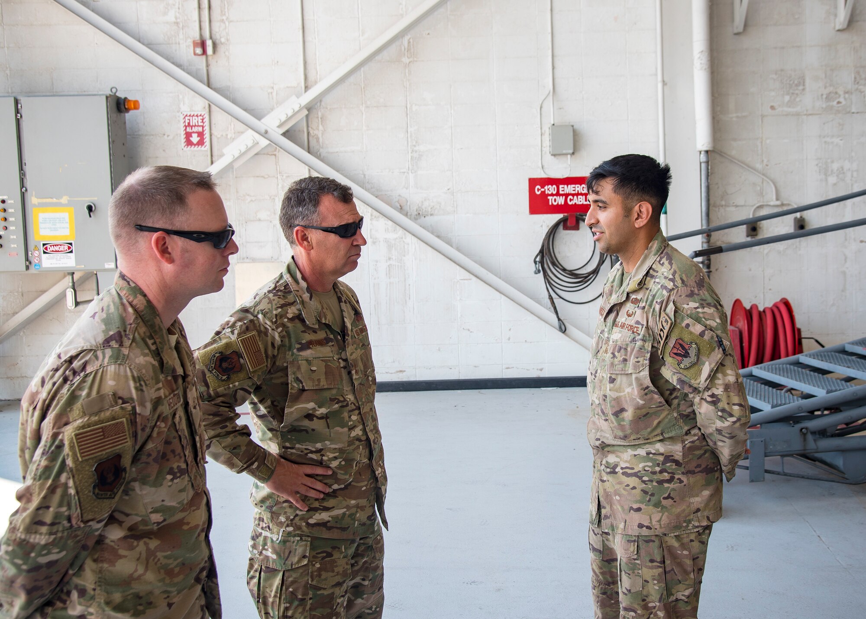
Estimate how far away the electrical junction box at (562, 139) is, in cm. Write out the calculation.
Edge pixels: (561, 124), (561, 155)
Real span ≈ 29.4 cm
Span in the image = 155 - 124 = 31 px
Focal length ≈ 640 px
Depth = focal length × real span / span in the image = 640 × 29.4 / 31 = 607.0 cm
